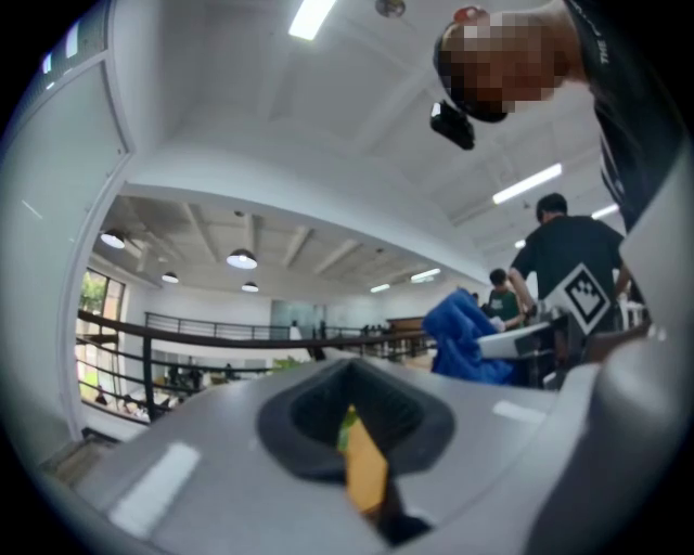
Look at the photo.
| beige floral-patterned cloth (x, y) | no beige floral-patterned cloth in view |
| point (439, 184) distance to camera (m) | 2.52 |
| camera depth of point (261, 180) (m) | 1.35 |
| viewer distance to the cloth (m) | 0.15 |
